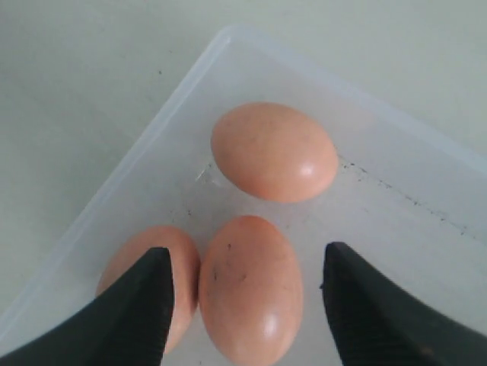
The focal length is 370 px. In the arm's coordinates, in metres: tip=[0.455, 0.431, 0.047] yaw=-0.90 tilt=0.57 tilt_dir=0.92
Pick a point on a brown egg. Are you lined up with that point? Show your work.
Brown egg: pixel (251, 285)
Where the gripper would land: (254, 269)
Offset right in the image ≈ -0.001 m
Offset up in the image ≈ -0.006 m
Image right, in the arm's axes = (cos(yaw), sin(yaw)) = (cos(-0.90), sin(-0.90)) = (0.622, -0.783)
Image up, in the arm's axes = (-sin(yaw), cos(yaw)) = (0.783, 0.622)
Move = offset right × image right + offset up × image up = -0.001 × (0.622, -0.783) + (-0.006) × (0.783, 0.622) = (-0.005, -0.003) m
Goal = tip + move = (0.455, 0.431) + (-0.005, -0.003) = (0.450, 0.428) m
Length of the move = √((-0.005)² + (-0.003)²) = 0.006 m
Lined up (within 0.02 m)? 0.006 < 0.02, so yes
